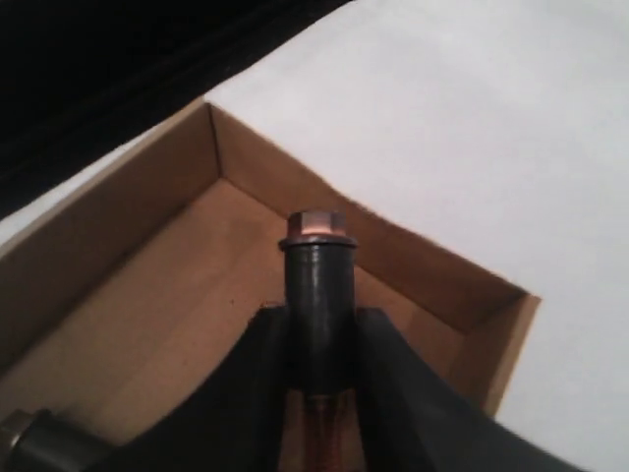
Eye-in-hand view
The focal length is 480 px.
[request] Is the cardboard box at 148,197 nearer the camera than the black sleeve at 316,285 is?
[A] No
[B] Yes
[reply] A
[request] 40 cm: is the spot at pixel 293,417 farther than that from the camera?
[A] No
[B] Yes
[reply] A
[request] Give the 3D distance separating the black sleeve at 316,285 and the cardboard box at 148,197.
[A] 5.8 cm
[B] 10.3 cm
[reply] B
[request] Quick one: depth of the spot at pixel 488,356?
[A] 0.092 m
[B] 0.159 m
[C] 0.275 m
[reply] B
